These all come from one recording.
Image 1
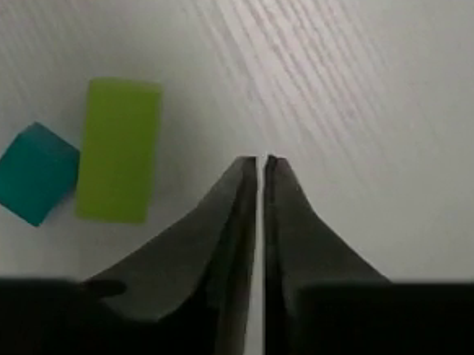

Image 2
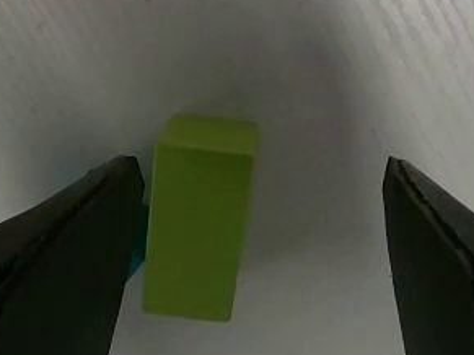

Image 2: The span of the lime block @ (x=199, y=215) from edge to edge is twenty-five millimetres.
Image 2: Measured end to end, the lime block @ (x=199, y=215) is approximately fifty-four millimetres.
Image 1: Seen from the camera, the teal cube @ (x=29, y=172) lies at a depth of two hundred twenty-four millimetres.
